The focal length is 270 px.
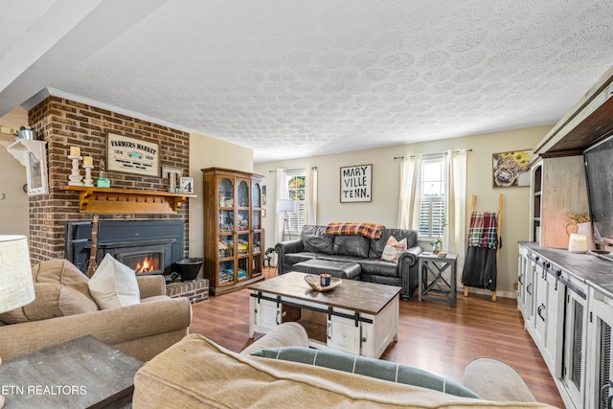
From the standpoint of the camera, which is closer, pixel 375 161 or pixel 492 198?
pixel 492 198

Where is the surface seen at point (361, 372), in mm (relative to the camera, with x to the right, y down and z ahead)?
(143, 434, 711)

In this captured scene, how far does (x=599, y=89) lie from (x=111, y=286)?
10.1 feet

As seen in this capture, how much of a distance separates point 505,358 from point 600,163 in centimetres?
174

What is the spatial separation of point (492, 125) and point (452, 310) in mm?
2461

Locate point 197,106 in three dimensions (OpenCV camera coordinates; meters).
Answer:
(-1.21, -1.08, 3.05)

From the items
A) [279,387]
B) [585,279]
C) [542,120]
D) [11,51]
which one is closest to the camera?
[279,387]

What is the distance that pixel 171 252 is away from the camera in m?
3.62

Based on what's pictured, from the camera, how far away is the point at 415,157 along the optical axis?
4.51 m

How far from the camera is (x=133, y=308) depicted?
62.9 inches

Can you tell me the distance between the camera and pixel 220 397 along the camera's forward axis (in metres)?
0.44

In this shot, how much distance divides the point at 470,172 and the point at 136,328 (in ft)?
14.6

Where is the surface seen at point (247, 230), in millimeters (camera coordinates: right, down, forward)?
(-967, 425, 4508)

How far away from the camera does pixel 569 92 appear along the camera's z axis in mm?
2609

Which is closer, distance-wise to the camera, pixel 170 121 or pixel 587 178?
pixel 587 178

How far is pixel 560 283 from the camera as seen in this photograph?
1.84 meters

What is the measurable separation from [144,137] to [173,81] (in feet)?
4.35

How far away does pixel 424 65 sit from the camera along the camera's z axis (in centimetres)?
214

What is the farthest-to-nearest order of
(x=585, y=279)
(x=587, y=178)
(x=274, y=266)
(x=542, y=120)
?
(x=274, y=266) > (x=542, y=120) > (x=587, y=178) > (x=585, y=279)

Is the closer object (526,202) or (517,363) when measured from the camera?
(517,363)

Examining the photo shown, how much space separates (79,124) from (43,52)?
135cm

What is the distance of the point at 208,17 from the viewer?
162 centimetres

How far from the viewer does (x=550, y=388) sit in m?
1.89
